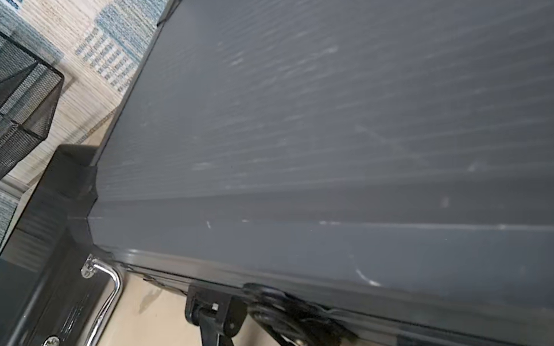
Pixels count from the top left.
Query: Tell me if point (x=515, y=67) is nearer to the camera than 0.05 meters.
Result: no
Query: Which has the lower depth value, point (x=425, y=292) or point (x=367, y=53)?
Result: point (x=425, y=292)
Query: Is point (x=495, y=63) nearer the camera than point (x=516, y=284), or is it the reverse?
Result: point (x=516, y=284)
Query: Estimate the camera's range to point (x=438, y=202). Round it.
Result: about 0.10 meters
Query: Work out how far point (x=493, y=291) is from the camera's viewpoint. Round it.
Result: about 0.08 meters
